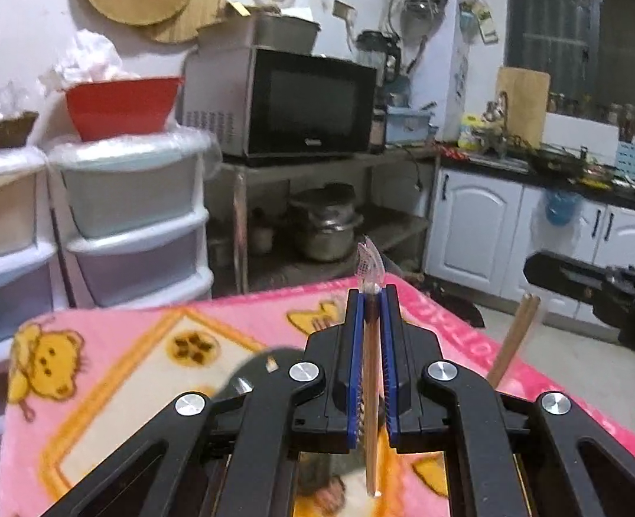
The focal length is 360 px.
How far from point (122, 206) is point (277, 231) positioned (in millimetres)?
675

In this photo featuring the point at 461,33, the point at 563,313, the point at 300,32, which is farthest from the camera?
the point at 461,33

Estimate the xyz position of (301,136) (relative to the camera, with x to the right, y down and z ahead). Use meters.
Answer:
(-0.044, -0.303, 0.876)

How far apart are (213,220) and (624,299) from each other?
3.929 feet

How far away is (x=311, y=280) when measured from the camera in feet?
3.645

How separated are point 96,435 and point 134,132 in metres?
0.563

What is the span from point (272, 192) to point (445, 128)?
1.125 metres

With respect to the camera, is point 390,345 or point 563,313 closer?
point 390,345

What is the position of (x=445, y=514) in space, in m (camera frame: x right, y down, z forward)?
(0.124, 0.284, 0.306)

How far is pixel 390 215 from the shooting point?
177.6 cm

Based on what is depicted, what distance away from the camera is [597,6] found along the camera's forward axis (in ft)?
4.309

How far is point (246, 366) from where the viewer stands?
323 millimetres

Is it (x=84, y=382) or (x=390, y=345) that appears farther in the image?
(x=84, y=382)

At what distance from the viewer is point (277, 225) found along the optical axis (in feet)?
4.138

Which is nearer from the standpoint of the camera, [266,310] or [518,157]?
[266,310]

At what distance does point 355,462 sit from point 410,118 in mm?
1391

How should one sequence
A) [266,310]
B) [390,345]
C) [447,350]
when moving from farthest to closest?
[266,310]
[447,350]
[390,345]

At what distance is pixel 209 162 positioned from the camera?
2.599 ft

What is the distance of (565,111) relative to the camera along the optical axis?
162.8 cm

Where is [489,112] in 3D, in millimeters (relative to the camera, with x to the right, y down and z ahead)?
(878, -741, 1613)

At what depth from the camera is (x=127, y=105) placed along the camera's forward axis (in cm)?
59.7

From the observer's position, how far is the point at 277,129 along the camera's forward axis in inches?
32.75

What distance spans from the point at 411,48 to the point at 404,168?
70.2 cm
